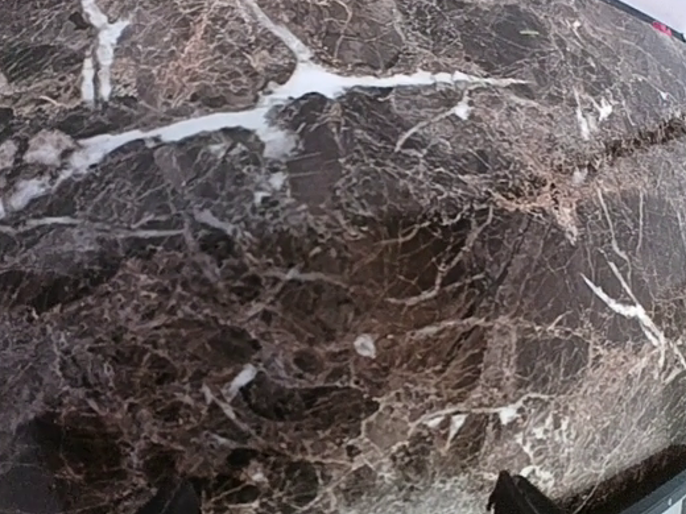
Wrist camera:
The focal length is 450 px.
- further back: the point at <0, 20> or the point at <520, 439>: the point at <520, 439>
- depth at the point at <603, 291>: 18 cm
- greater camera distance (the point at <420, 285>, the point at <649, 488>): the point at <649, 488>
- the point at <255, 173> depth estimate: 13 cm
